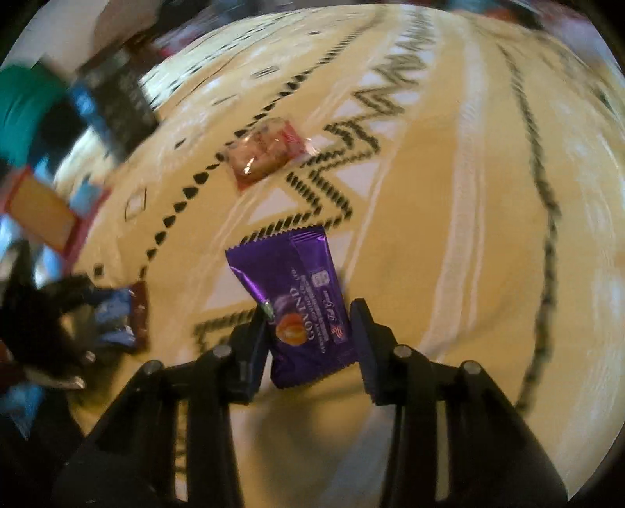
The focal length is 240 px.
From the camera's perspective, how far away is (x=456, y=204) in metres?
0.14

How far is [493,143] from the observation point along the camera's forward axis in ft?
0.49

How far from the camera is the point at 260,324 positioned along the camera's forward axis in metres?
0.09

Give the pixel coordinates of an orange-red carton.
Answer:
[42,211]

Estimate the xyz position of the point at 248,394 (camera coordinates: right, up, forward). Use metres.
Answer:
(-0.018, -0.045, 0.062)

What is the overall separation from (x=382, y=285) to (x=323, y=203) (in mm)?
69

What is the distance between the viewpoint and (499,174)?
13.7 centimetres

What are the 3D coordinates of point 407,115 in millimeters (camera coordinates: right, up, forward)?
(94, 126, 188)

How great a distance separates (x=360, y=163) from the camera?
0.17 meters

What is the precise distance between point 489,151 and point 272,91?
259 millimetres

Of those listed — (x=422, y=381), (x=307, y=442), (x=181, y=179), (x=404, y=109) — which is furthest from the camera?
(x=181, y=179)

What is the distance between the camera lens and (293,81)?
0.865 ft

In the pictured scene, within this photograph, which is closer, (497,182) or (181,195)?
(497,182)

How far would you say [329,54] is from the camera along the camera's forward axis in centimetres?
28.8

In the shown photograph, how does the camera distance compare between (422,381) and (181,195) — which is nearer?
(422,381)

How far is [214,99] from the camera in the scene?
28.8 cm

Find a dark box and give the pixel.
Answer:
(113, 102)

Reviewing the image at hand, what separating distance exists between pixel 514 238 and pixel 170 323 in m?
0.24

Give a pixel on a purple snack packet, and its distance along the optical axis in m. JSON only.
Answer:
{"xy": [300, 301], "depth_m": 0.100}
